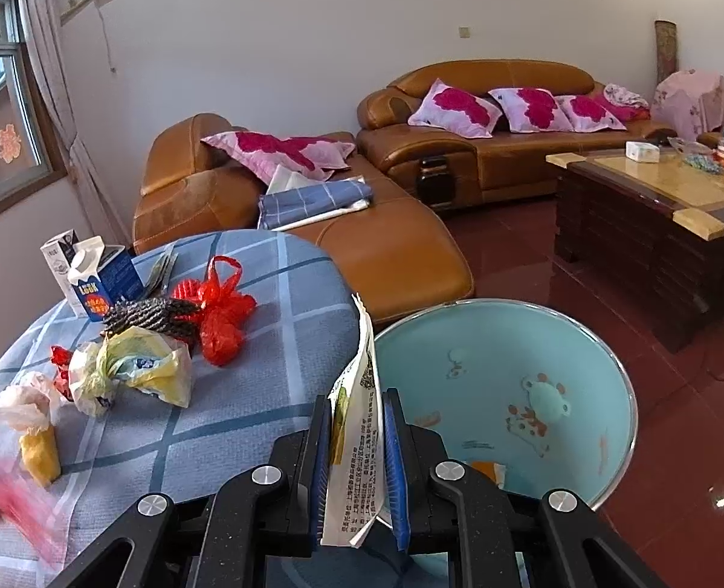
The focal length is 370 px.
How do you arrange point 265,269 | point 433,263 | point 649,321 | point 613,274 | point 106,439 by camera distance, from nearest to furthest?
point 106,439
point 265,269
point 433,263
point 649,321
point 613,274

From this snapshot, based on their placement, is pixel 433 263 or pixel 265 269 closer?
pixel 265 269

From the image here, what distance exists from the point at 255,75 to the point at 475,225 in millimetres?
1797

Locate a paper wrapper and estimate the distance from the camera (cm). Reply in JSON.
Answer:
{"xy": [356, 451], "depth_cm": 10.4}

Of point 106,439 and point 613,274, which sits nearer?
point 106,439

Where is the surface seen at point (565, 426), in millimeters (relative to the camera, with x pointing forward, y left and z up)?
(304, -197, -125)

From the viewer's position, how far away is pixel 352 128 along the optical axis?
2.533 m

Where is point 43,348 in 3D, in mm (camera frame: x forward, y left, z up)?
(403, 475, -75)

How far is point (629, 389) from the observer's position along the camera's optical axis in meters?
0.207

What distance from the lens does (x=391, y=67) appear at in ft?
7.746

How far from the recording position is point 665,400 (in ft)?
2.554

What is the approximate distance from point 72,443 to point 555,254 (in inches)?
67.92

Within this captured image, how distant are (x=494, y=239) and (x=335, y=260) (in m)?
1.053

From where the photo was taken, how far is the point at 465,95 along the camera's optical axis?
2.041m

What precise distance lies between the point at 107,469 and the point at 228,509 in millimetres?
248

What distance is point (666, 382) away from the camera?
822 mm

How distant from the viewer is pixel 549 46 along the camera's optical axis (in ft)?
7.861

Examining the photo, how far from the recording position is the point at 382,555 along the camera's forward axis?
275 millimetres
